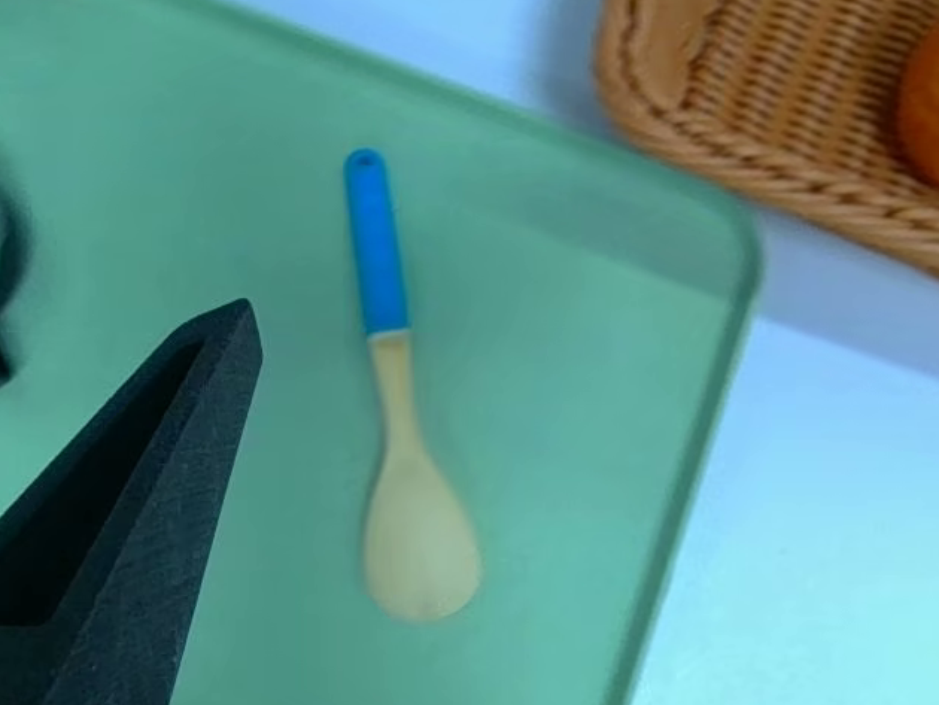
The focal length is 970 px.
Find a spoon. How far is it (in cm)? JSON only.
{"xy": [418, 534], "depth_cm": 34.0}
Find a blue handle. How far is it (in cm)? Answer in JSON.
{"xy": [371, 209], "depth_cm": 36.4}
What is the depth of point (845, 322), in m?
0.385
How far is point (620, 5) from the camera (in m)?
0.309
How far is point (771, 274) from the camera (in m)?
0.387
